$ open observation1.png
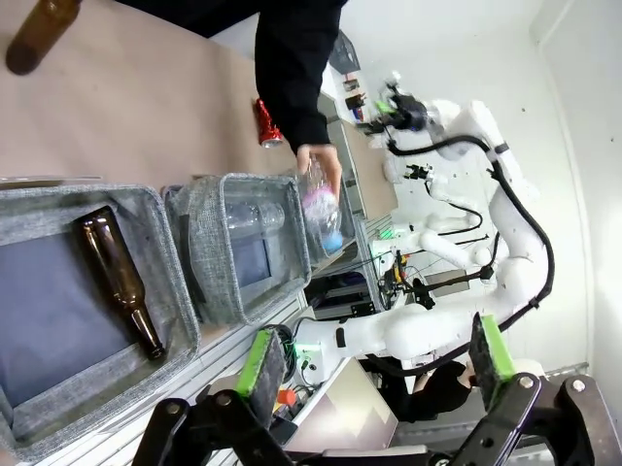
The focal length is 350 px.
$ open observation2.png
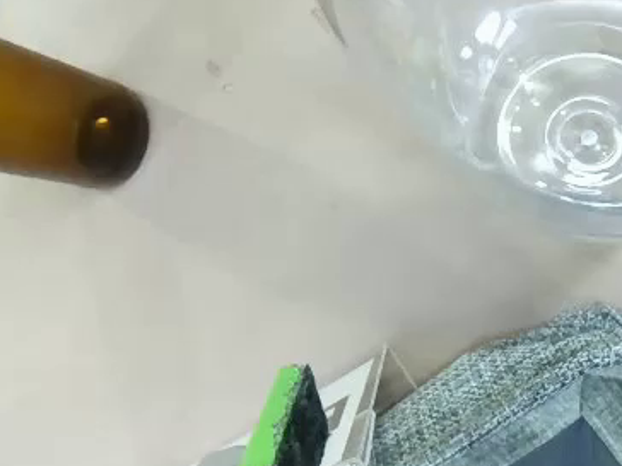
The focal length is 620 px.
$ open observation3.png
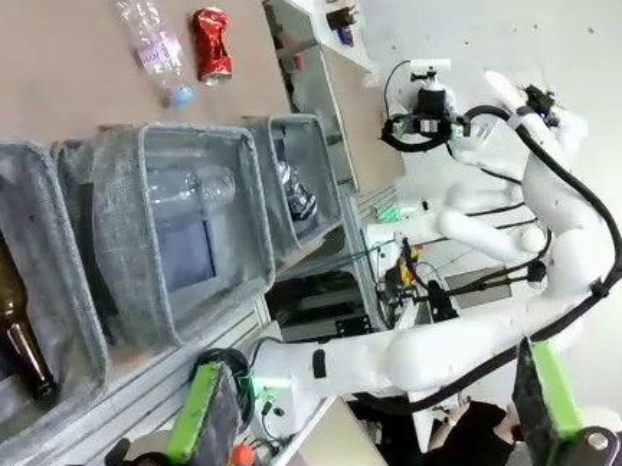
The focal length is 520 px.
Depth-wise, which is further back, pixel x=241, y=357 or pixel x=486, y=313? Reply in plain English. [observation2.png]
Pixel x=241, y=357 is the more distant one.
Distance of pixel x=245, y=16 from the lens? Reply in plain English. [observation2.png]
That's 1 ft.
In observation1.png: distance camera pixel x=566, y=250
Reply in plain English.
Roughly 9 ft.
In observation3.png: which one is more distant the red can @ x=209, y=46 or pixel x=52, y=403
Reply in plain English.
Farther: the red can @ x=209, y=46
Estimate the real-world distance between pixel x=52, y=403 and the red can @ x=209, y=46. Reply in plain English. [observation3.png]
Best guess: 2 ft.
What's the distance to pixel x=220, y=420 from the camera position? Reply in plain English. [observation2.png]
The camera is 1 ft from pixel x=220, y=420.
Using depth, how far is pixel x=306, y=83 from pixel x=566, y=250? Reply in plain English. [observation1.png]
Looks like 11 ft.
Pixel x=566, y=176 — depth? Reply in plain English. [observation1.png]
9 ft or so.
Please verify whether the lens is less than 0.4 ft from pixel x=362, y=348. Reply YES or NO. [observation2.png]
NO
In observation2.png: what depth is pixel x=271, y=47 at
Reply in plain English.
Depth: 1 ft.
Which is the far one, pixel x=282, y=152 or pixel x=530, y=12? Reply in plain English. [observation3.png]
I think pixel x=530, y=12.
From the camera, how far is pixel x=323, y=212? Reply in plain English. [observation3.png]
3 ft.
